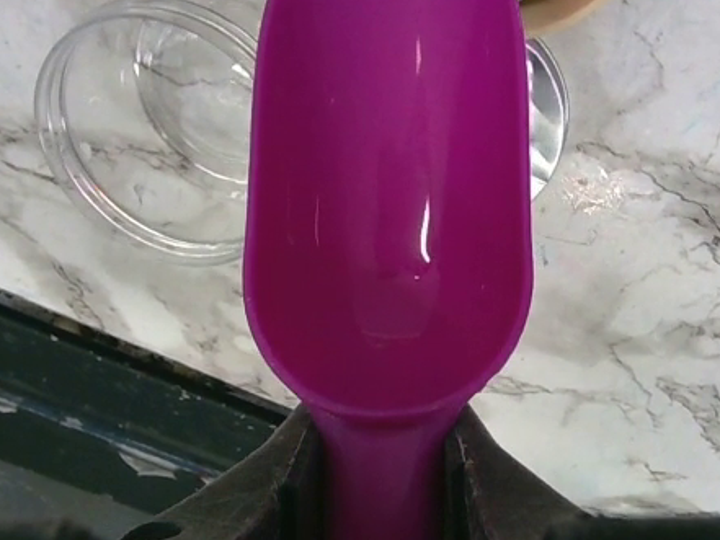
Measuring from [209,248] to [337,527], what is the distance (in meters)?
0.205

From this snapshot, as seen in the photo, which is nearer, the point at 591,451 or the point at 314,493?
the point at 314,493

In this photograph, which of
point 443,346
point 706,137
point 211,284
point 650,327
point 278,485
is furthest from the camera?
point 211,284

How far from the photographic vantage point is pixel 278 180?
0.140 meters

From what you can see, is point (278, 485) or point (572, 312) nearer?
point (278, 485)

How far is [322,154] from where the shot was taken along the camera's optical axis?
14.6 cm

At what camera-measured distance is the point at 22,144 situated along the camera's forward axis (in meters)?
0.291

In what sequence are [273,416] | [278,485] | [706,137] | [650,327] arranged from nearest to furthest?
[278,485] < [706,137] < [650,327] < [273,416]

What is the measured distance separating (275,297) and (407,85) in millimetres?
59

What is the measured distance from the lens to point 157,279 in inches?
12.50

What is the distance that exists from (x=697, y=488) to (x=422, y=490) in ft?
0.929

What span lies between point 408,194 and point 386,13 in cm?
4.3

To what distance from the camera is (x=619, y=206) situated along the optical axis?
0.250 m

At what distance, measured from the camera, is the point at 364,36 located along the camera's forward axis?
152mm

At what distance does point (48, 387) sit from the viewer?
1.236ft

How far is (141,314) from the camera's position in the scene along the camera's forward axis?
13.07 inches

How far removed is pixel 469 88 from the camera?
14.7 centimetres

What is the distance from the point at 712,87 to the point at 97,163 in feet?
0.810

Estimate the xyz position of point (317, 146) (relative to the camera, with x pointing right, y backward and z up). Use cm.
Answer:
(-0.9, -14.7, 2.7)

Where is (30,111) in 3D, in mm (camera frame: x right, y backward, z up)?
(-135, -281, 65)

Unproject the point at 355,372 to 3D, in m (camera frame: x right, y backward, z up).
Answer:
(-0.001, -0.125, -0.020)

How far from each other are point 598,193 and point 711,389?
0.120 metres

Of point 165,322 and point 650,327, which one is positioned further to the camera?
point 165,322
